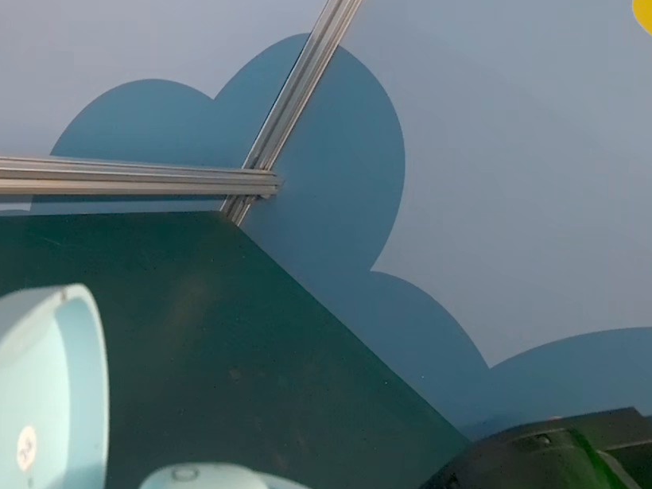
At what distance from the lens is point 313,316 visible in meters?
0.78

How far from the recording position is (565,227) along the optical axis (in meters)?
0.74

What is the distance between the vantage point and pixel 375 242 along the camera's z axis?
0.83 metres

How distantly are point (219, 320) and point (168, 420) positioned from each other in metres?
0.18

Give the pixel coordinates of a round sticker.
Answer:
(27, 450)

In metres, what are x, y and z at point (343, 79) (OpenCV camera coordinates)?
(0.018, -0.230, 0.823)

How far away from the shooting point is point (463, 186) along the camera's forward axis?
2.545ft

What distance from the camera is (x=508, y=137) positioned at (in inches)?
29.50

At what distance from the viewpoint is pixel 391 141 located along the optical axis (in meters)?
0.80

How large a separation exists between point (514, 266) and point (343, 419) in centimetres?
30.1

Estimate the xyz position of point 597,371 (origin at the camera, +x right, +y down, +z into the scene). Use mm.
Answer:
(318, 144, 738)

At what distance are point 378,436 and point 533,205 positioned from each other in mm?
336

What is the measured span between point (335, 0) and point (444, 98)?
20.5 cm

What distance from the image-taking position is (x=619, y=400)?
73.3 cm

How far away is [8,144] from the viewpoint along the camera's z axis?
1.653 feet

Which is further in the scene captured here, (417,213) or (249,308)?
(417,213)

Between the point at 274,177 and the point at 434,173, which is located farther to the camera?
the point at 274,177

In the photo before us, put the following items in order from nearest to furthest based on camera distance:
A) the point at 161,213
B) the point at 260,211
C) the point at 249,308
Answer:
the point at 249,308 → the point at 161,213 → the point at 260,211
